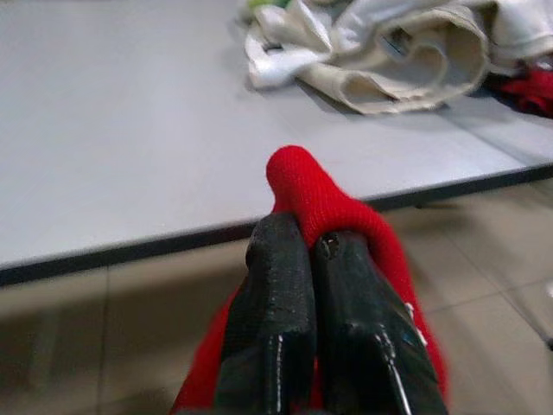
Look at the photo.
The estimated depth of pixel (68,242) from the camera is 18.7 cm.
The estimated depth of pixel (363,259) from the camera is 6.8 cm.
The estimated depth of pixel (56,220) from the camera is 19.9 cm.
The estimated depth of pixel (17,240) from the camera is 18.6 cm.
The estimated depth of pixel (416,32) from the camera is 31.7 cm.
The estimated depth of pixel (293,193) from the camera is 9.0 cm.
